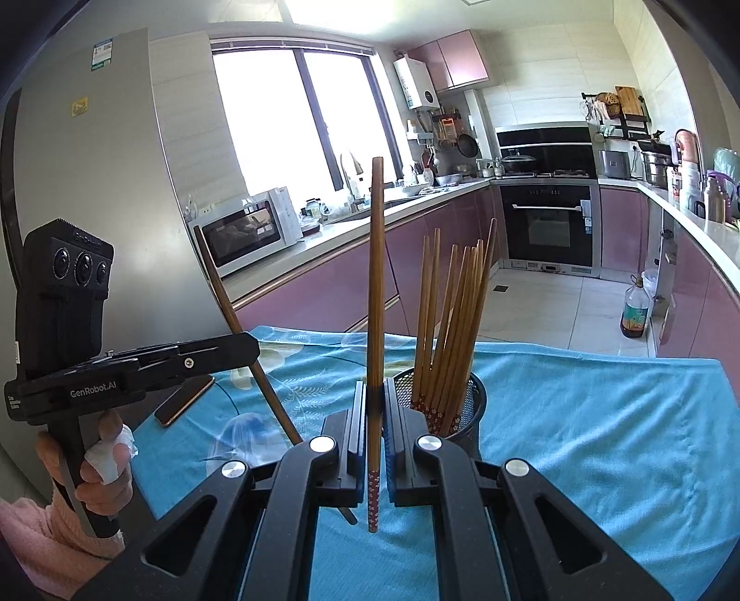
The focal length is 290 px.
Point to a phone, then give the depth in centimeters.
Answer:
(185, 400), 44.8 centimeters

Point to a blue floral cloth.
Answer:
(601,416)

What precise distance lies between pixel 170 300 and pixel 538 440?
29.91 inches

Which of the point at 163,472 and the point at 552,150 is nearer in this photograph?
the point at 163,472

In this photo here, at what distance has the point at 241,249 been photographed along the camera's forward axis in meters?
0.955

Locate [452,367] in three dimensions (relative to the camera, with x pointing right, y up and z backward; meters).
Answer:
(0.065, -0.038, -0.220)

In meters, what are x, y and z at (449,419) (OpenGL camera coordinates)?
(0.063, -0.079, -0.211)

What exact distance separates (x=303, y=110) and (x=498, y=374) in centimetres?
196.1

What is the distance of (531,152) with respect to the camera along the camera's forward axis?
5.991 feet

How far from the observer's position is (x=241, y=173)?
1.219 meters

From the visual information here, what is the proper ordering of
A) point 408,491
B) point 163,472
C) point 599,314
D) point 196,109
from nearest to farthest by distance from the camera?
point 408,491 < point 163,472 < point 196,109 < point 599,314

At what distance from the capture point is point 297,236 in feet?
3.689

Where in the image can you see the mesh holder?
(477, 407)

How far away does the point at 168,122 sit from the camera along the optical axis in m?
0.846

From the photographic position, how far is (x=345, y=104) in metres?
1.708

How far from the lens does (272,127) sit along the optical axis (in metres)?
1.352

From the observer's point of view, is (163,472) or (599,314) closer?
(163,472)

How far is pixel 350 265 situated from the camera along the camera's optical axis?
1093 mm

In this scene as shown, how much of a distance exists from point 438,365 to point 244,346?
0.152m

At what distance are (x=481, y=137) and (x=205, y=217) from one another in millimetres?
2478
